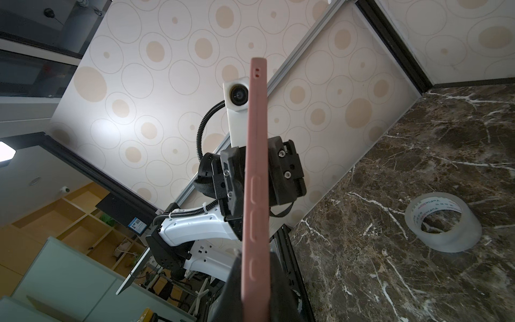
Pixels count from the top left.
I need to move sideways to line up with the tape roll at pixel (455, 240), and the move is 0.348 m to the right.
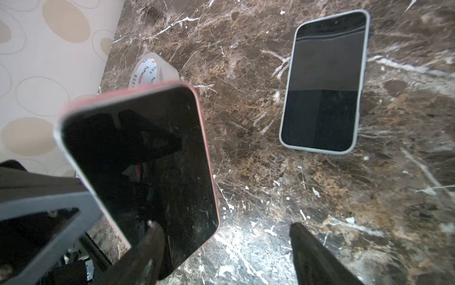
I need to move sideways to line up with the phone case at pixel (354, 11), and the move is 0.138 m to the right.
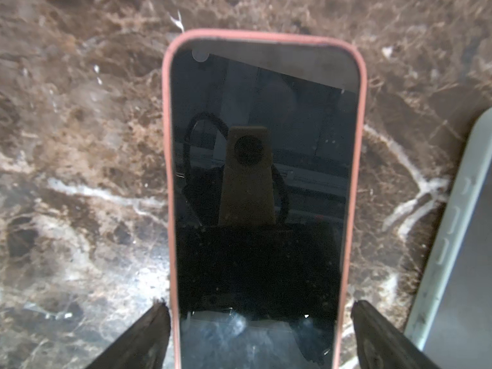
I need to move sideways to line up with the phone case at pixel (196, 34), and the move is 0.026 m to the left.
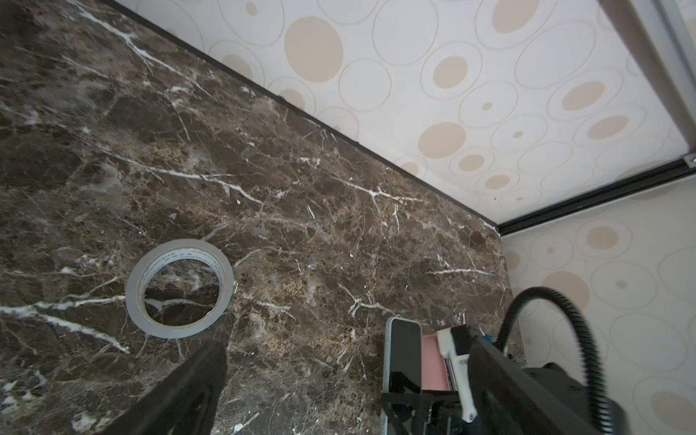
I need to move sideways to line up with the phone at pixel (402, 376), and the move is 0.083 m to the right.
